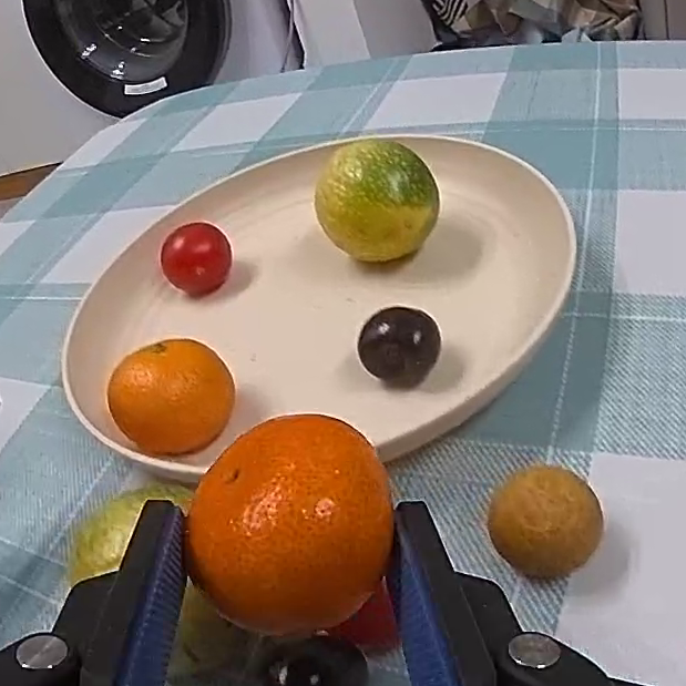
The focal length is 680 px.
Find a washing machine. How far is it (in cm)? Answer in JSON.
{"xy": [131, 29], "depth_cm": 142.8}
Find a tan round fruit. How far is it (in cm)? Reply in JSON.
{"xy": [543, 514], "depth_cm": 14.3}
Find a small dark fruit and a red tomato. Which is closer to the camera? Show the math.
Small dark fruit: pixel (402, 339), depth: about 20.7 cm
Red tomato: pixel (198, 255), depth: about 28.3 cm
Depths: 20.7 < 28.3
Answer: small dark fruit
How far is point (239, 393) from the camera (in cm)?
24.1
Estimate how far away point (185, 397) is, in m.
0.209
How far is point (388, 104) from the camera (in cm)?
40.8
